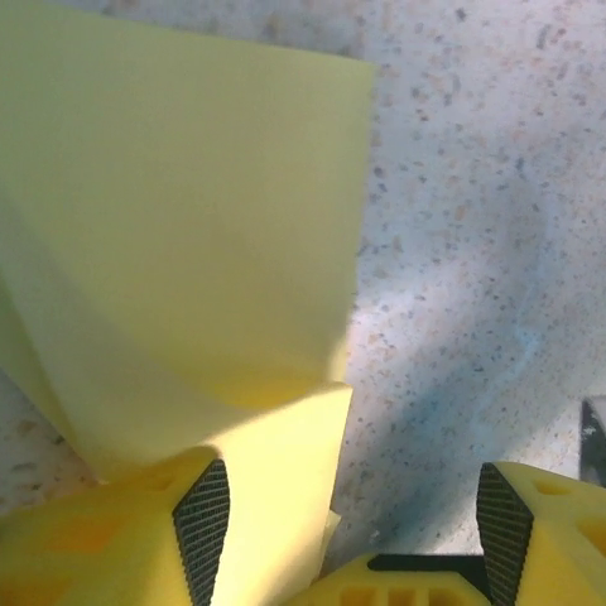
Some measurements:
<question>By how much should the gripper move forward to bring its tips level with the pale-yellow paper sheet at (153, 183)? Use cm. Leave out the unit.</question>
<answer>0.5</answer>
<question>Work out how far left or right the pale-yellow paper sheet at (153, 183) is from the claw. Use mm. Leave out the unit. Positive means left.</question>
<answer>30</answer>
